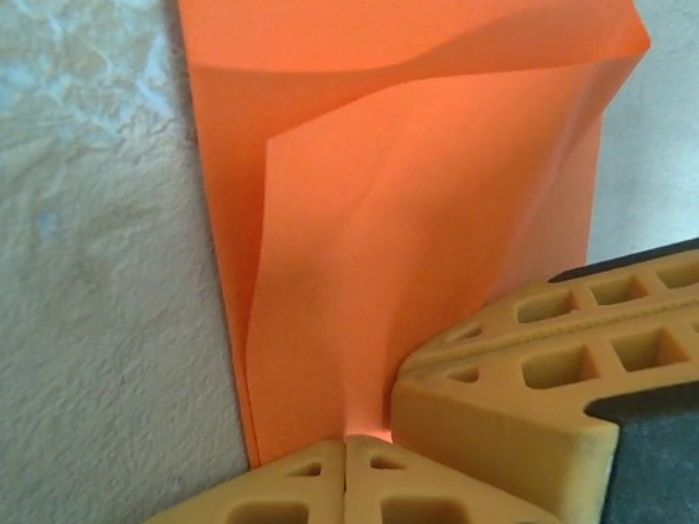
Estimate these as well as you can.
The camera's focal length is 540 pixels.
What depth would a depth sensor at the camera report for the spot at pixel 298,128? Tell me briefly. 2.7 in or so.
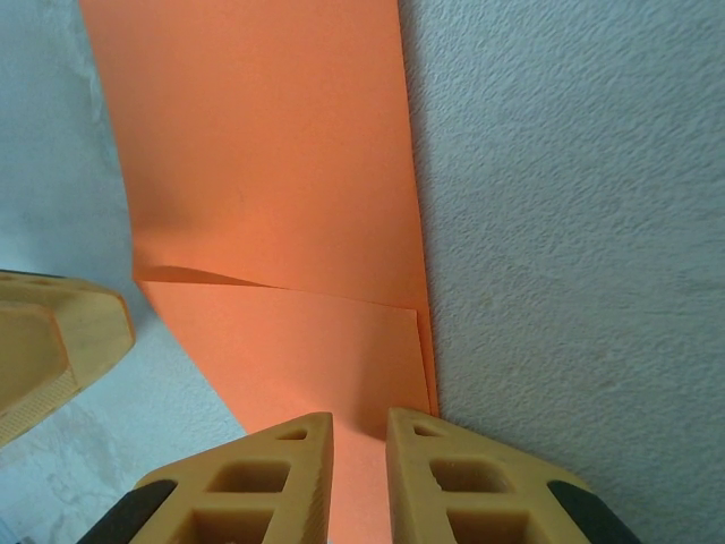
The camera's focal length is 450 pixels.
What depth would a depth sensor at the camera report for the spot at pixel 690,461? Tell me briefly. 2.5 in or so.
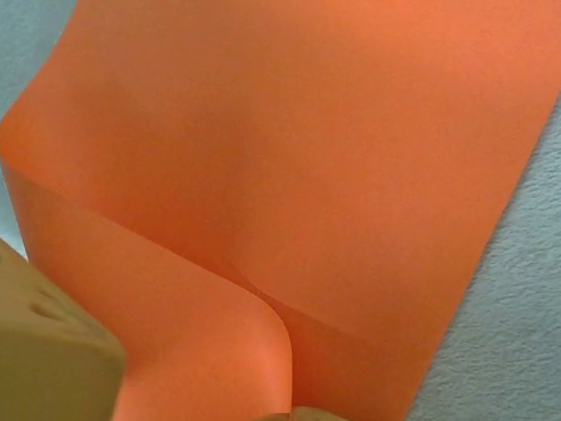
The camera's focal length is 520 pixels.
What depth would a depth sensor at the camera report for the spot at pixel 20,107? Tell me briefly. 4.8 in or so.
